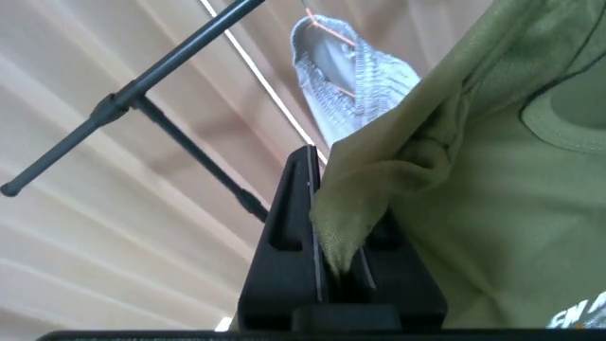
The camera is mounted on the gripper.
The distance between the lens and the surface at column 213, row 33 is 0.424 m.
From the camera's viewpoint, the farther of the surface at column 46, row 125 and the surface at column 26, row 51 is the surface at column 46, row 125.
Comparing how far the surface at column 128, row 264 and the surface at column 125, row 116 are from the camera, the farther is the surface at column 128, row 264.
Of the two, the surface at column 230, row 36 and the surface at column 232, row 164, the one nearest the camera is the surface at column 230, row 36.
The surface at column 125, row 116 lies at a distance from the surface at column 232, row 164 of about 0.278 m.
